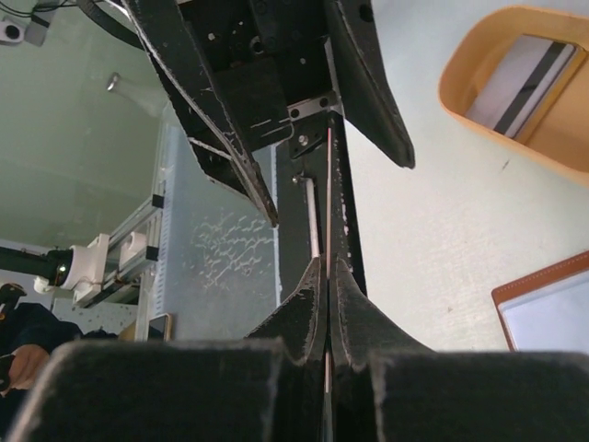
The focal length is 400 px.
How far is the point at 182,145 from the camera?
903mm

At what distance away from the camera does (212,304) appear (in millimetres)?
628

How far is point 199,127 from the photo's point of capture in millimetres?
213

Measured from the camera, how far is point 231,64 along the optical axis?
0.722ft

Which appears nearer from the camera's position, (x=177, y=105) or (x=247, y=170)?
(x=247, y=170)

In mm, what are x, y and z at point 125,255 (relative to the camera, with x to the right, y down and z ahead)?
(-382, 79, 941)

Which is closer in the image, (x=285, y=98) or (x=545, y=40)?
(x=285, y=98)

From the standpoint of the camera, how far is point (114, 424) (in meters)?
0.031

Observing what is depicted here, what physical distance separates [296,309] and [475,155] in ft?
1.033

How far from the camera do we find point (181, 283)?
72.5 centimetres

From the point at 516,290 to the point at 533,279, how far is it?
0.015 meters

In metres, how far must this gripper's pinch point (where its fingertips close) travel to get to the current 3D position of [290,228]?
0.376

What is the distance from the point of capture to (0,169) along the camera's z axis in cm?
154.6

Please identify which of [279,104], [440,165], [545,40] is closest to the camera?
[279,104]

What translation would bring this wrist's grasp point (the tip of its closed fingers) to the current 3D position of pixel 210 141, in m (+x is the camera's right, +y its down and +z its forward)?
(-0.056, -0.058, 0.061)

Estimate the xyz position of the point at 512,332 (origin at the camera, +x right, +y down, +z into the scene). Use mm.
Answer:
(161, 83, 277)

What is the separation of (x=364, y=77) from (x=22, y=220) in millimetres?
1987

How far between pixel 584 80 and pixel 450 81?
108mm

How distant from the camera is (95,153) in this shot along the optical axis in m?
1.564

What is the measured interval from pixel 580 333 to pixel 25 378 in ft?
3.058

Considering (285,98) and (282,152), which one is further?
(282,152)

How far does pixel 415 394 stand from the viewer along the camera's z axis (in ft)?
0.097

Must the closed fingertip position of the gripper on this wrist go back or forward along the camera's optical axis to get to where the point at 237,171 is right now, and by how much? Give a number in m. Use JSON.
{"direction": "forward", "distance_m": 0.045}

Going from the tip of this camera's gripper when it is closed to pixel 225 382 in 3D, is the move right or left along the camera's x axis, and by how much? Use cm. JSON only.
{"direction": "left", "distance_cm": 1.8}

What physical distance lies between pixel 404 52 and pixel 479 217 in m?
0.232

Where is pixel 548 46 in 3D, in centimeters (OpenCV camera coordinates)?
(21.2, -14.5, 30.9)

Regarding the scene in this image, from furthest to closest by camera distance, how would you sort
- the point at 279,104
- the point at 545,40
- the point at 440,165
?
the point at 440,165
the point at 545,40
the point at 279,104
